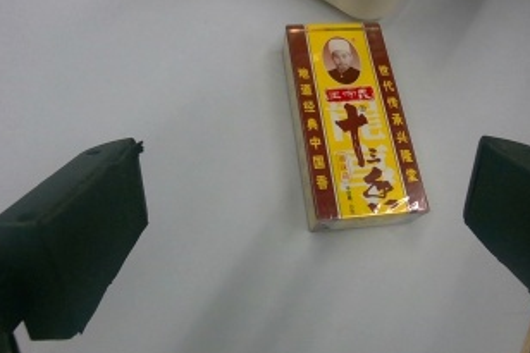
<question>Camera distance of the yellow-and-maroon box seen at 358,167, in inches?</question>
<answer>about 7.5 in</answer>
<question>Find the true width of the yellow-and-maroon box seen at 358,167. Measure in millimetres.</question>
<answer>about 61 mm</answer>
